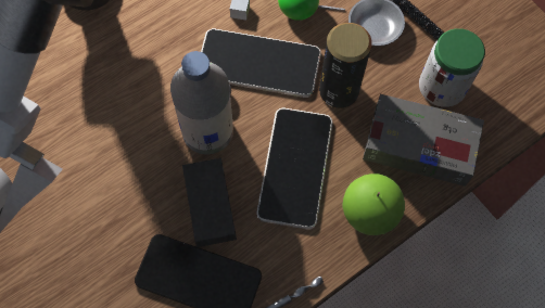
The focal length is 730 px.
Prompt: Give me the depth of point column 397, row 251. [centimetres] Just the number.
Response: 181.0

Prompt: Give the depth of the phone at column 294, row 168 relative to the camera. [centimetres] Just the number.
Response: 92.8

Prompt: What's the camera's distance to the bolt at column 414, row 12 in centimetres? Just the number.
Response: 100.5

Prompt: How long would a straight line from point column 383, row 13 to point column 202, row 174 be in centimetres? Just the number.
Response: 34.5

